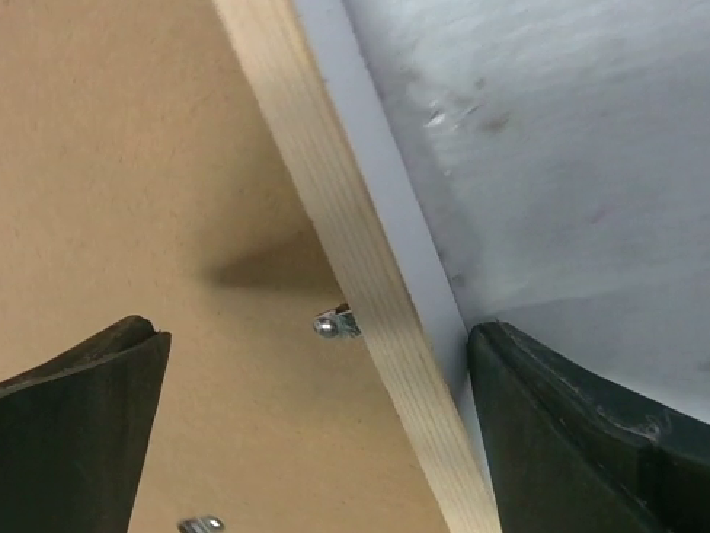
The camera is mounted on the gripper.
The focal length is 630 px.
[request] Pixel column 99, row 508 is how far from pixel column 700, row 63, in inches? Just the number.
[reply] 5
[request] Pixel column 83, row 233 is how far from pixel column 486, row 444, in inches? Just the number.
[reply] 5
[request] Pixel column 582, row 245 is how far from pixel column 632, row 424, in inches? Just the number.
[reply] 2
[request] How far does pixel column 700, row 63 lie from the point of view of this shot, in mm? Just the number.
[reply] 109
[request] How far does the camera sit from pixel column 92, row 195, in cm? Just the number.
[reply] 17
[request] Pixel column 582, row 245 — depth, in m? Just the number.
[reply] 0.13
